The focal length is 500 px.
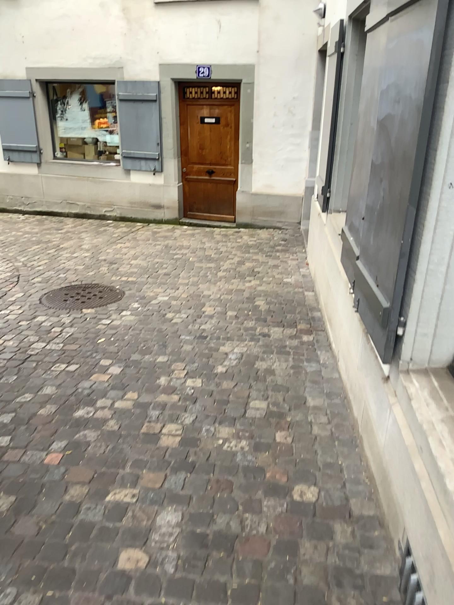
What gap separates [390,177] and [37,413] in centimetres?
206

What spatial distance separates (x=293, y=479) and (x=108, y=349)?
1768mm

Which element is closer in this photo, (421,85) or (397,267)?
(421,85)

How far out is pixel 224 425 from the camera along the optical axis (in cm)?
250

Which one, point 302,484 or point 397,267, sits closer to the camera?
point 397,267

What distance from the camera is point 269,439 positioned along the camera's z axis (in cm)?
237

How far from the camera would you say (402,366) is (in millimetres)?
1835

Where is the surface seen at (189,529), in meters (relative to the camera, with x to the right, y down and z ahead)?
(-0.13, 0.85, 1.83)

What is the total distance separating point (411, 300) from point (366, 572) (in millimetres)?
912

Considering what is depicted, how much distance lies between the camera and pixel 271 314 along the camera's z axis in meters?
4.00

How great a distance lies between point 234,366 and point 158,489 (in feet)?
3.96

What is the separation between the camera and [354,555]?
170cm

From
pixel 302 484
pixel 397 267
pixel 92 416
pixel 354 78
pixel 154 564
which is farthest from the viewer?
pixel 354 78

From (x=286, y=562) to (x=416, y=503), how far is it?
50 centimetres

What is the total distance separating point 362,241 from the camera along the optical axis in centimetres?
221

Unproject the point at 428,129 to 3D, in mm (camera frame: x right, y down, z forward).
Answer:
(629, -517, 1565)

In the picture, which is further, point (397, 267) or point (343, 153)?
point (343, 153)

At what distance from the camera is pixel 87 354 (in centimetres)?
336

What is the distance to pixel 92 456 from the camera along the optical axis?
7.47ft

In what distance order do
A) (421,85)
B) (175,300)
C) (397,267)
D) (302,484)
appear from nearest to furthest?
1. (421,85)
2. (397,267)
3. (302,484)
4. (175,300)

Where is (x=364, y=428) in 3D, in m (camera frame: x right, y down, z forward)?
(0.61, 0.59, 2.23)

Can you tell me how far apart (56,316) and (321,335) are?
209 cm

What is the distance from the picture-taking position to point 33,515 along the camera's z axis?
1.93 m
